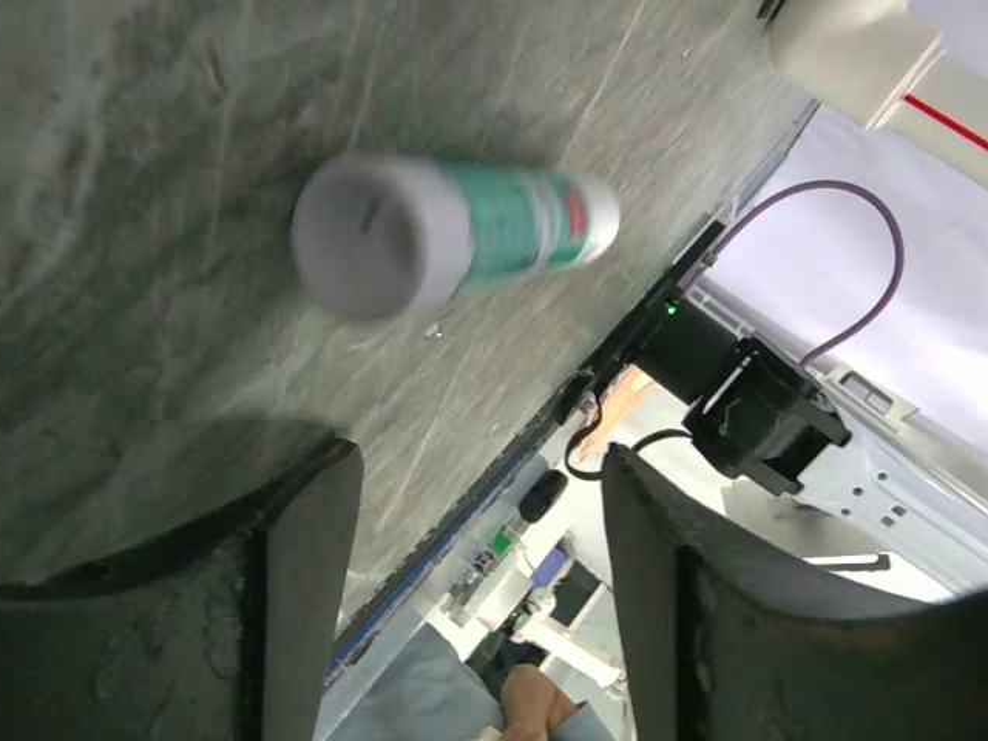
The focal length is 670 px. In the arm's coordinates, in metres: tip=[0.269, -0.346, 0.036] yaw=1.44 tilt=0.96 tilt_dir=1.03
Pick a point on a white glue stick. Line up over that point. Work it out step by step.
White glue stick: pixel (414, 230)
Going straight down, the gripper lands at: (393, 387)
Offset right in the picture: about 0.003 m
Offset up in the picture: about 0.078 m
Picture right, in the arm's axes = (cos(yaw), sin(yaw)) = (cos(1.44), sin(1.44)) = (0.130, 0.991)
Picture up, in the arm's axes = (-sin(yaw), cos(yaw)) = (-0.991, 0.130)
Move = offset right * picture right + offset up * picture up = 0.003 * (0.130, 0.991) + 0.078 * (-0.991, 0.130) = (-0.077, 0.013) m
New position = tip + move = (0.269, -0.346) + (-0.077, 0.013) = (0.192, -0.333) m
Length of the move = sqrt((-0.077)^2 + 0.013^2) = 0.078 m
Lined up before the move (within 0.02 m)? 0.078 >= 0.02, so no
